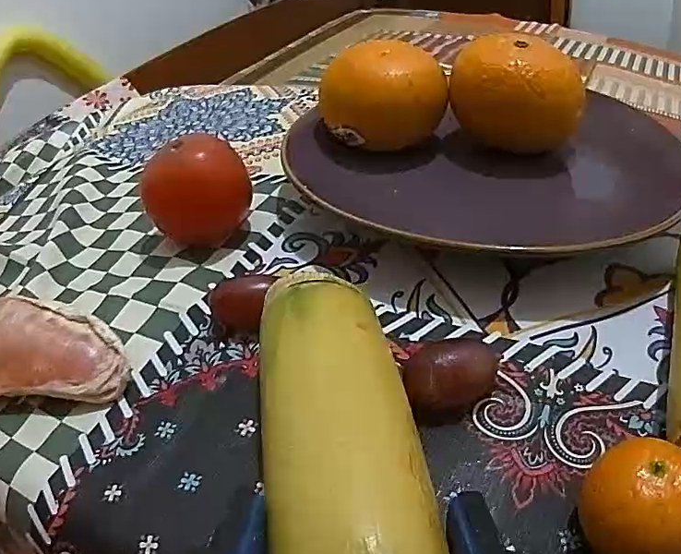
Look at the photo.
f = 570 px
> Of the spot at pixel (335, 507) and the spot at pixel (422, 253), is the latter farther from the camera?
yes
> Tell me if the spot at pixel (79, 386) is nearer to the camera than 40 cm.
yes
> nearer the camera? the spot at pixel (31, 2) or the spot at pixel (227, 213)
the spot at pixel (227, 213)
